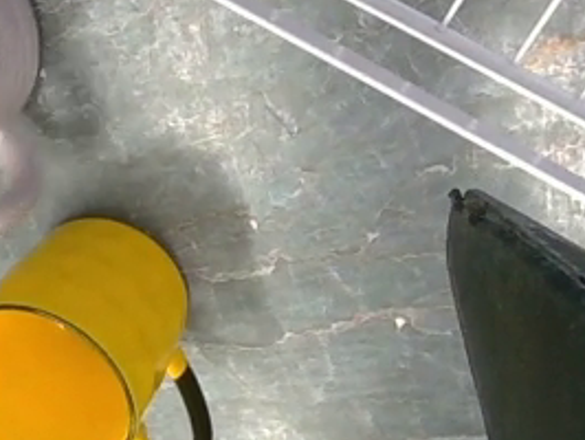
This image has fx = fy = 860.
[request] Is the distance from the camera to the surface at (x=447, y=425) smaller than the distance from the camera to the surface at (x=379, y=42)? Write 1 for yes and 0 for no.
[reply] 0
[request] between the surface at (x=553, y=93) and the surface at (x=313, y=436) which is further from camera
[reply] the surface at (x=313, y=436)
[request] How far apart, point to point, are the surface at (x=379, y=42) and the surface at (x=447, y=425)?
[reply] 0.190 meters
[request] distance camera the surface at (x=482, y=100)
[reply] 0.349 meters
